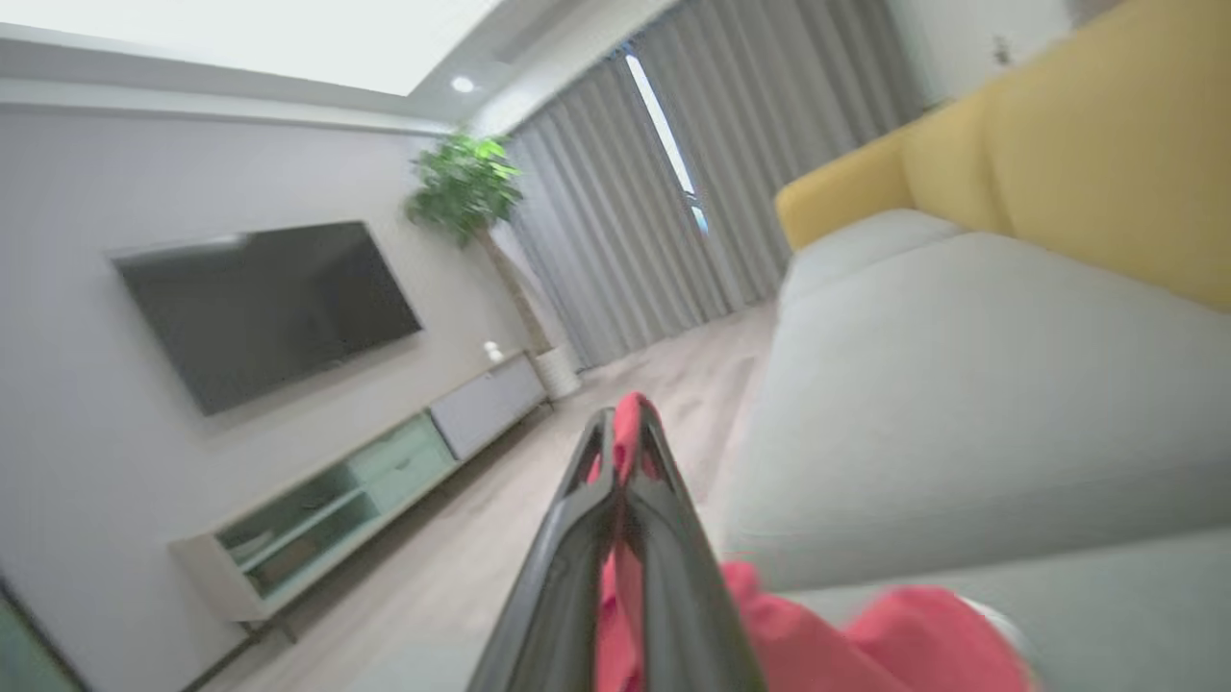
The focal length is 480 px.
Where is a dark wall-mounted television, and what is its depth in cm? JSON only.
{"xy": [266, 304], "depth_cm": 215.2}
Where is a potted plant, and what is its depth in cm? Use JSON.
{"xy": [467, 195], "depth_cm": 313.6}
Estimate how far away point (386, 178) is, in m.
3.08
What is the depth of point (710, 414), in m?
1.86
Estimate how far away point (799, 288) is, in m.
1.57
